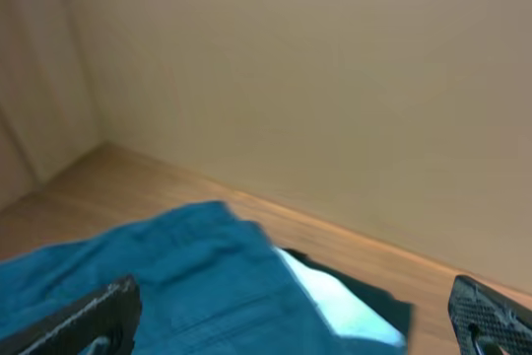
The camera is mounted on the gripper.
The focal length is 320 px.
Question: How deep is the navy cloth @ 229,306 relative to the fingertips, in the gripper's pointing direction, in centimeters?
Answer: 11.1

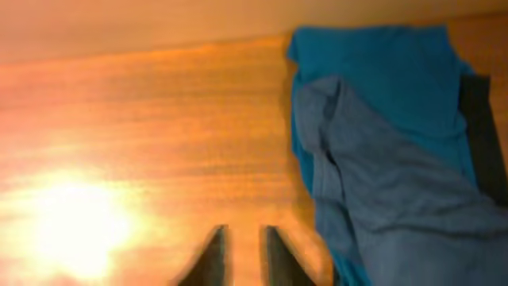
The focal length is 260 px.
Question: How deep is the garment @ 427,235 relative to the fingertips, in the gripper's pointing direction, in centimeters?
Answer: 14.0

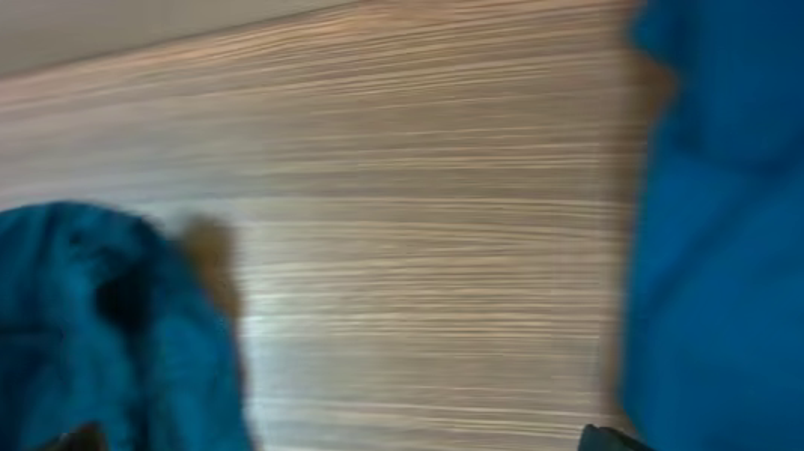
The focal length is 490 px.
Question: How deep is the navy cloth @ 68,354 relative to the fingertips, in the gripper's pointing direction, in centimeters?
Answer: 15.9

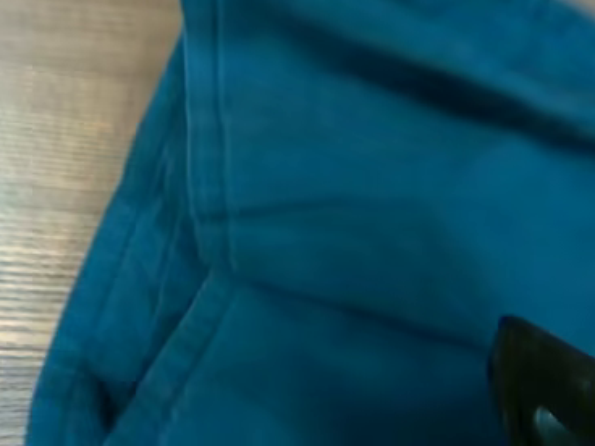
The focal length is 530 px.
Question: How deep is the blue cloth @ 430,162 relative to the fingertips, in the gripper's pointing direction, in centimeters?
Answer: 11.0

